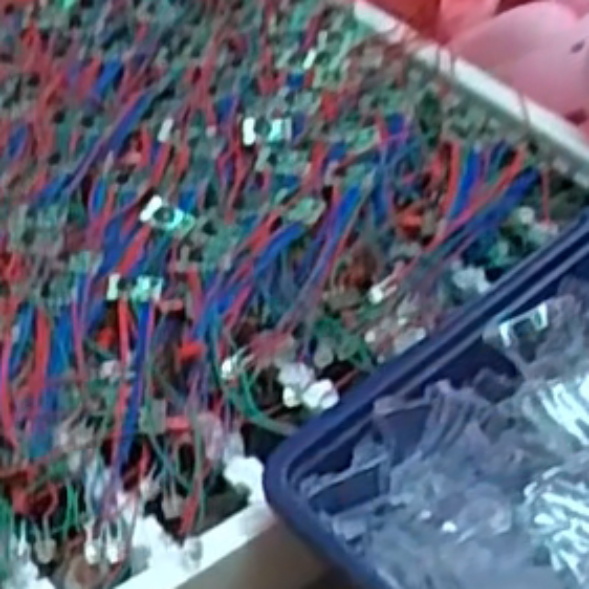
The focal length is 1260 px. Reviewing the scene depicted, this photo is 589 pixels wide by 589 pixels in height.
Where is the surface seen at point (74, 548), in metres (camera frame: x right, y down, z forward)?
(-0.058, 0.067, 0.329)

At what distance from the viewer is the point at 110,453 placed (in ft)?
1.135

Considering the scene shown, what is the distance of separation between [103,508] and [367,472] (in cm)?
7.3

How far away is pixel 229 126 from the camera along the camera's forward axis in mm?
433

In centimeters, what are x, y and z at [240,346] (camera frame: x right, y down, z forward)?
(-1.6, 1.5, 36.7)

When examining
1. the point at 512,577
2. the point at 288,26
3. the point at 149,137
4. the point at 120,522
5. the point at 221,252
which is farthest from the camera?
the point at 288,26

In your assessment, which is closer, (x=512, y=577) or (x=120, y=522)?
(x=512, y=577)

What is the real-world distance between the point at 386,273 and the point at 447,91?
0.358ft

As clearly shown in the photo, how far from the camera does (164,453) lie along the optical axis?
0.342 metres

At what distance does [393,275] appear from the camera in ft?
1.263

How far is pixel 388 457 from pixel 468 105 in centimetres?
17.3

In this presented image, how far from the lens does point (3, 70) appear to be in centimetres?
46.7

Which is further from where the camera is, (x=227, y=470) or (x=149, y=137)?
(x=149, y=137)

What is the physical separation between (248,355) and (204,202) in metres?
0.064

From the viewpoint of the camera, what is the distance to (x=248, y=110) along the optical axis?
0.441 meters

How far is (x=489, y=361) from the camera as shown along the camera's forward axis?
1.107ft

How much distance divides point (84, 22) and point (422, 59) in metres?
0.127

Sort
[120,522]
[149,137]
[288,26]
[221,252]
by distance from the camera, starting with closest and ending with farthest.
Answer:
[120,522], [221,252], [149,137], [288,26]

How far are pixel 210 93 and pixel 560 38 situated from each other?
5.07 inches

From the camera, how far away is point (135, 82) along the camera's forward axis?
0.456m

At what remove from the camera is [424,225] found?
39.8cm

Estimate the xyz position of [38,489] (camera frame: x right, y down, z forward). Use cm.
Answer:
(-7.0, 5.3, 33.8)

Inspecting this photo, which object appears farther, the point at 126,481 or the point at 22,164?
the point at 22,164
